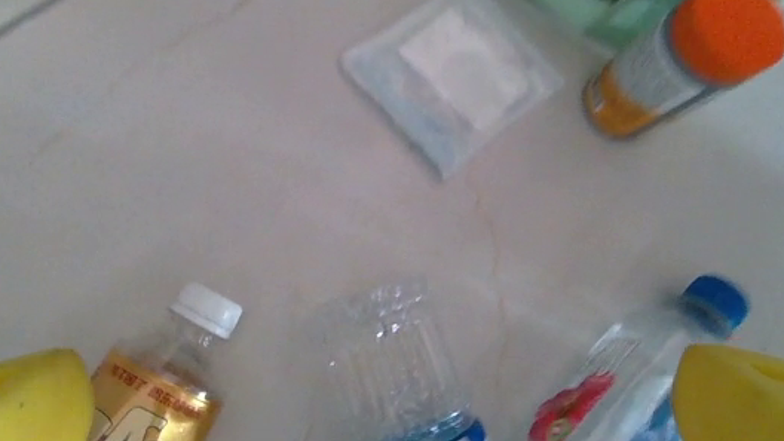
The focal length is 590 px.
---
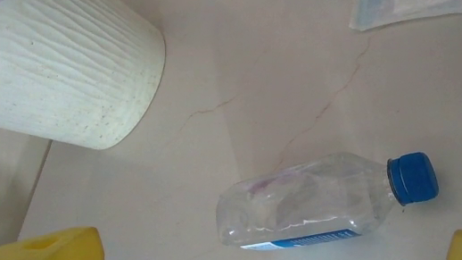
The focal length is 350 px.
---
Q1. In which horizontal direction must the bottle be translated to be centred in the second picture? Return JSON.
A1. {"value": "left"}

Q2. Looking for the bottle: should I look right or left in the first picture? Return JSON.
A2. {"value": "left"}

